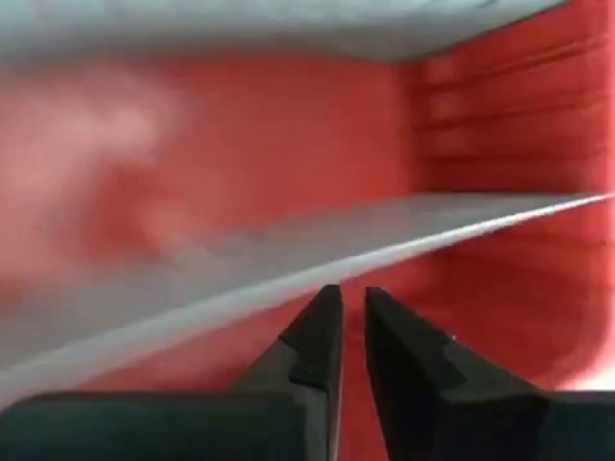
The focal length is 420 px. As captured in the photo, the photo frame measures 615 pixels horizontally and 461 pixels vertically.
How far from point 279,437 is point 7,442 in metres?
0.024

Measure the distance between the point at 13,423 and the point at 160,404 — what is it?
0.043 feet

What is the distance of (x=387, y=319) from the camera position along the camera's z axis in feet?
0.273

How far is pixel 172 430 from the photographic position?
0.117ft

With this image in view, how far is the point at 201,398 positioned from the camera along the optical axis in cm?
3.5

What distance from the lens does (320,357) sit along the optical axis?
2.64 inches

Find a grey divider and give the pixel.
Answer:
(282, 256)

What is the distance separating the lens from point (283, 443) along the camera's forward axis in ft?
0.118

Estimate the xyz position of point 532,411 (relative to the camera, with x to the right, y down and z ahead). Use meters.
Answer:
(0.021, 0.017, 0.037)

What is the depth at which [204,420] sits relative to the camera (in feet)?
0.116

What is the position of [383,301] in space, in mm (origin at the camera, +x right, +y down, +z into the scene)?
(17, 16, 93)

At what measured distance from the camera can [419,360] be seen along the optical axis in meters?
0.066

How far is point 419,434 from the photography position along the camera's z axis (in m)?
0.066
